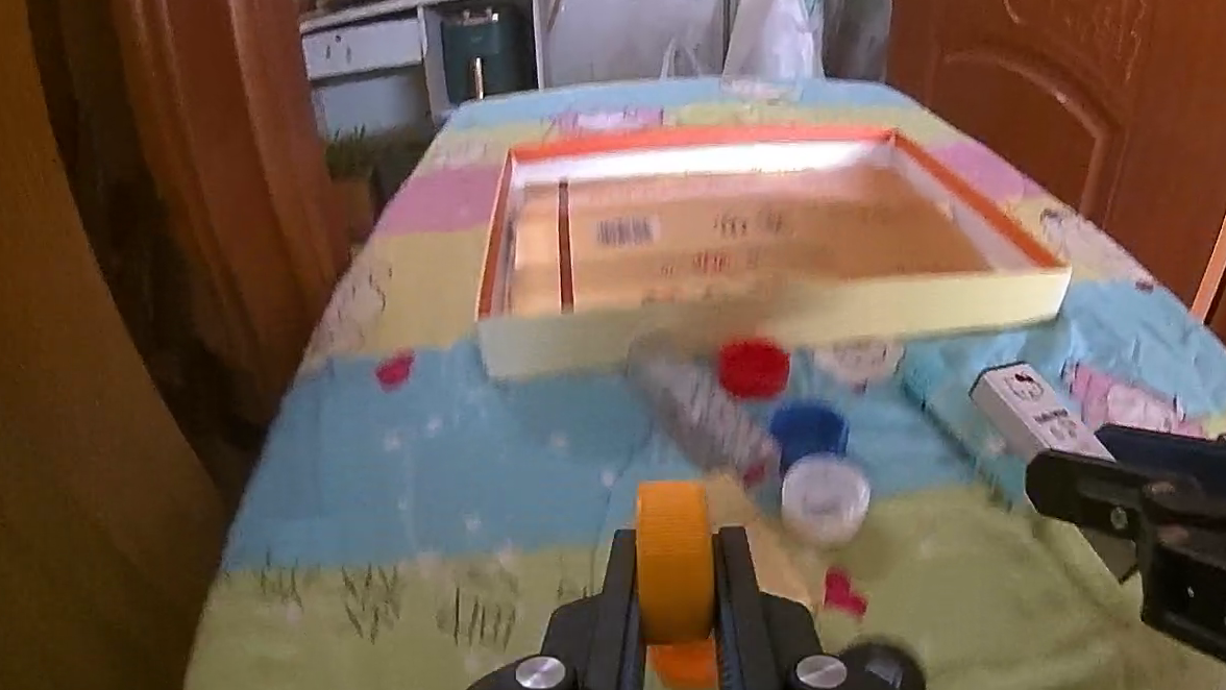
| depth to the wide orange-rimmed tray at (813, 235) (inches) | 14.6 |
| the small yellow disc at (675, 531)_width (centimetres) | 1.1 |
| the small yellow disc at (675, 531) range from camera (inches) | 3.8 |
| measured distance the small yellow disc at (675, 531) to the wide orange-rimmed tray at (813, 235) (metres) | 0.306 |
